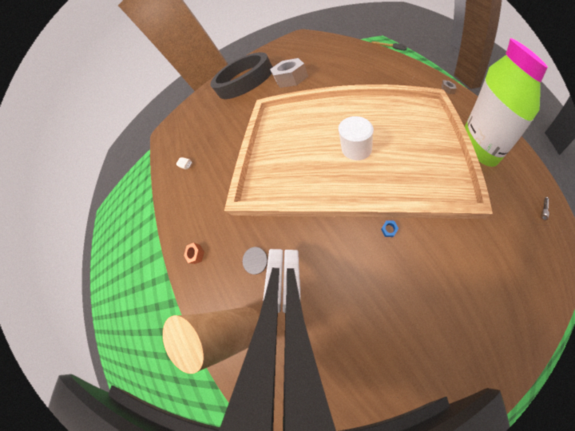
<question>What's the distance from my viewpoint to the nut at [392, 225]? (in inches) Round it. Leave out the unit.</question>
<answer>4</answer>
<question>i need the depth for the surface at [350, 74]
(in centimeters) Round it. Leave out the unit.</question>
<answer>17</answer>
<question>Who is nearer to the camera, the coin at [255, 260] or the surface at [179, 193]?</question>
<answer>coin at [255, 260]</answer>
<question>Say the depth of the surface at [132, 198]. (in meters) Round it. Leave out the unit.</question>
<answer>0.24</answer>
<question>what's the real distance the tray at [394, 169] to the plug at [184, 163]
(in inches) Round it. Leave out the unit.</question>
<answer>8</answer>
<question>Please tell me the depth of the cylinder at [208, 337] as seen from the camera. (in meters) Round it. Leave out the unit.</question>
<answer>0.07</answer>
